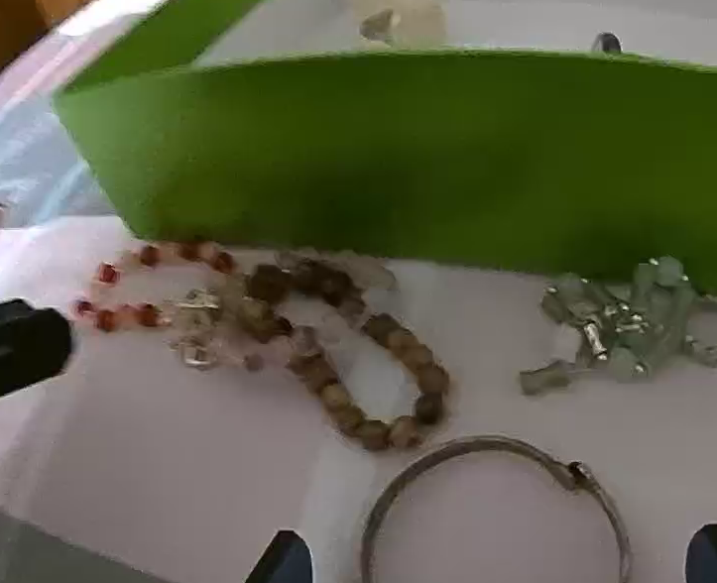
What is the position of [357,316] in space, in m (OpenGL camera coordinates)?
(0.000, -0.007, -0.180)

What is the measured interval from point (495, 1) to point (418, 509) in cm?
27.3

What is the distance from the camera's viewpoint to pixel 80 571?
0.15 meters

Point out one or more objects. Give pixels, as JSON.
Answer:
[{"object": "silver bangle", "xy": [498, 572]}]

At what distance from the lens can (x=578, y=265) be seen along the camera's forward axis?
0.533ft

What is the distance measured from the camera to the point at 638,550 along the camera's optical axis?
0.12 m

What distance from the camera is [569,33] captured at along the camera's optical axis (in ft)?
0.87

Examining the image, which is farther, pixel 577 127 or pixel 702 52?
pixel 702 52

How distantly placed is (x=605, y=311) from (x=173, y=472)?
0.13 metres

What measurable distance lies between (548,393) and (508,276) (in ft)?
0.14

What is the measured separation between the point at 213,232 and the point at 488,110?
0.12 m

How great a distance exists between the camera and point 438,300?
0.581 ft

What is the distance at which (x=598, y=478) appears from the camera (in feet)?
0.42

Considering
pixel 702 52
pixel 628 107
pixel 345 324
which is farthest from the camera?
pixel 702 52

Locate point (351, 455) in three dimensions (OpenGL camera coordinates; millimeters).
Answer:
(-2, -41, -152)

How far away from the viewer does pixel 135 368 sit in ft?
0.64

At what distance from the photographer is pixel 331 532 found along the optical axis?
139 millimetres

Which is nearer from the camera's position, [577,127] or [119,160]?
[577,127]
